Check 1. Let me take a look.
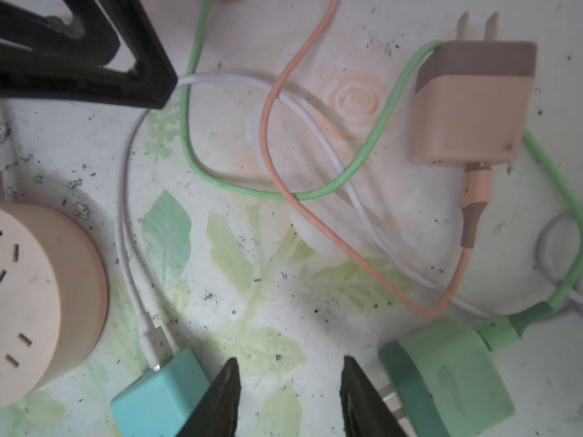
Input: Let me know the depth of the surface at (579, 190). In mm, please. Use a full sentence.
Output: The z-distance from the camera to the surface at (579, 190) is 129 millimetres.
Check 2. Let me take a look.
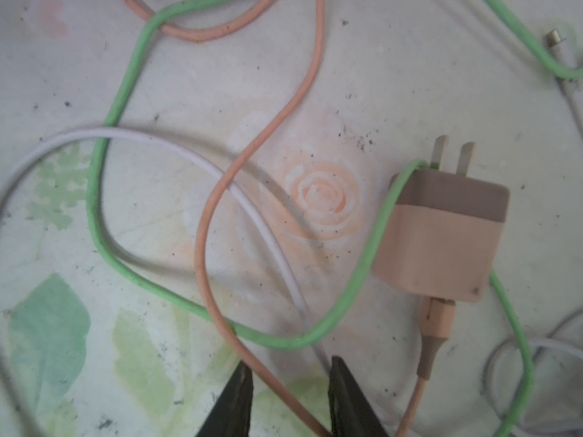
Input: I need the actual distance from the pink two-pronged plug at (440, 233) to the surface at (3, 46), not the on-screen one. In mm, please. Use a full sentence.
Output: Measured point to point, the pink two-pronged plug at (440, 233) and the surface at (3, 46) are 188 millimetres apart.
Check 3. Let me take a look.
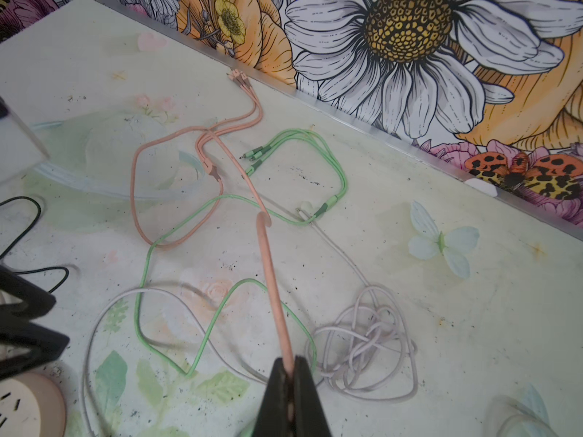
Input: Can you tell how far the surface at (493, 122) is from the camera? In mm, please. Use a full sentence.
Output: In this image, the depth of the surface at (493, 122) is roughly 354 millimetres.
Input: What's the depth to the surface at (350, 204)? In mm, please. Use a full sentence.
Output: The estimated depth of the surface at (350, 204) from the camera is 358 millimetres.
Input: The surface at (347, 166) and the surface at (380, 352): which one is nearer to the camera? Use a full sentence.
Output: Of the two, the surface at (347, 166) and the surface at (380, 352), the one nearest the camera is the surface at (380, 352).
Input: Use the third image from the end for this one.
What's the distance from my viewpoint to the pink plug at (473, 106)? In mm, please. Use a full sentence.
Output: Measured from the camera, the pink plug at (473, 106) is 107 millimetres away.
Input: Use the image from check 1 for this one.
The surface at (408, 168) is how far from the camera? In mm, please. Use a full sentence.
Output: Along the camera's viewing axis, the surface at (408, 168) is 135 millimetres out.
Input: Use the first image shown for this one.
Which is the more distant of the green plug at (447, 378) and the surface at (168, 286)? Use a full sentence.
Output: From the camera's viewpoint, the farther of the green plug at (447, 378) and the surface at (168, 286) is the surface at (168, 286).
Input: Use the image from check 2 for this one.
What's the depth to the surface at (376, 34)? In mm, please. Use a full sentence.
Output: The range from the camera to the surface at (376, 34) is 125 millimetres.
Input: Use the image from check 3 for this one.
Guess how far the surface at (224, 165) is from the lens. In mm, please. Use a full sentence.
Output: The camera is separated from the surface at (224, 165) by 365 millimetres.
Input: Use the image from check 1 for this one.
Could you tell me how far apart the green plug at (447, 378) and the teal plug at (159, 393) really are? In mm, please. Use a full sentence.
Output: The straight-line distance between the green plug at (447, 378) and the teal plug at (159, 393) is 135 millimetres.
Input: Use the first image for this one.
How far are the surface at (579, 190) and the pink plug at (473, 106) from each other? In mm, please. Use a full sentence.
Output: A straight line from the surface at (579, 190) to the pink plug at (473, 106) would be 82 millimetres long.
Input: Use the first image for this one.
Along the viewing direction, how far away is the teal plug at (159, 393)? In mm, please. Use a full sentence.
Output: The camera's distance to the teal plug at (159, 393) comes out to 115 millimetres.
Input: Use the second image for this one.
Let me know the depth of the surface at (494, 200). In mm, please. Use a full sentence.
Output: Looking through the camera, the surface at (494, 200) is about 97 millimetres away.
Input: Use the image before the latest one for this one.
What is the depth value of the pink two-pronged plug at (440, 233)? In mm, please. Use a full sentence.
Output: The estimated depth of the pink two-pronged plug at (440, 233) from the camera is 93 millimetres.
